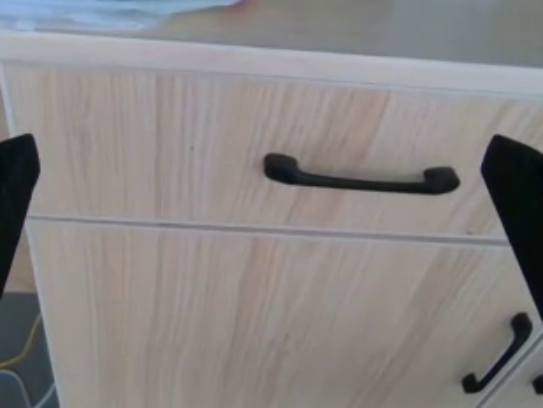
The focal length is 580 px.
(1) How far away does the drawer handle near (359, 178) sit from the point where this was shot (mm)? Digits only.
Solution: 439
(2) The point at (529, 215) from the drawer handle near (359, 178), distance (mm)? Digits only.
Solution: 324
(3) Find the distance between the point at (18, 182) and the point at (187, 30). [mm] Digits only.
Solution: 262
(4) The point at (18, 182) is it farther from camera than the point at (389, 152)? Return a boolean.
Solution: False
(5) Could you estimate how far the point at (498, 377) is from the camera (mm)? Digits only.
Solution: 653
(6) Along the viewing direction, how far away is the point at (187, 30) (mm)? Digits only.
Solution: 353
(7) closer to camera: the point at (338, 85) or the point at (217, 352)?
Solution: point at (338, 85)
